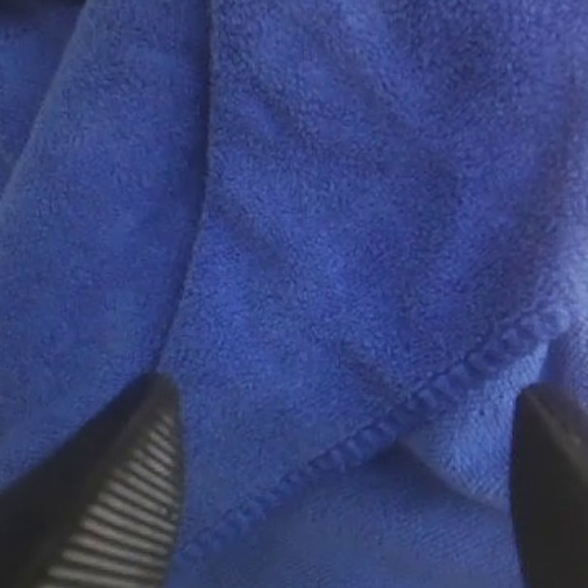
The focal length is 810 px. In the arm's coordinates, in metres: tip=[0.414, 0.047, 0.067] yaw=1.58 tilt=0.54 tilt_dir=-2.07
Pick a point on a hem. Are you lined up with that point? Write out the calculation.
Hem: at (480, 368)
Spot straight below the gripper: (440, 375)
Error right in the picture ≈ 0.007 m
Error up in the picture ≈ 0.003 m
Picture right, in the arm's axes = (cos(yaw), sin(yaw)) = (cos(1.58), sin(1.58)) = (-0.009, 1.000)
Picture up, in the arm's axes = (-sin(yaw), cos(yaw)) = (-1.000, -0.009)
Move = error right * picture right + error up * picture up = 0.007 * (-0.009, 1.000) + 0.003 * (-1.000, -0.009) = (-0.003, 0.007) m
New position = tip + move = (0.414, 0.047) + (-0.003, 0.007) = (0.411, 0.054) m
Distance to move = sqrt((-0.003)^2 + 0.007^2) = 0.008 m
Lined up (within 0.02 m)? 0.008 < 0.02, so yes
